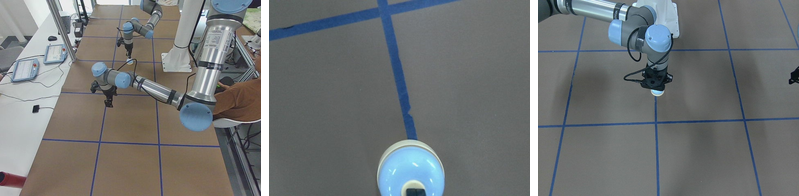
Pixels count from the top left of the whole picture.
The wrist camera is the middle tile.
From the bell at [410, 167] to point [494, 173] it is 10.0 centimeters.
From point [485, 138] to point [314, 43] it is 19.8 centimeters.
From point [285, 72] to point [349, 21] it is 8.1 centimeters.
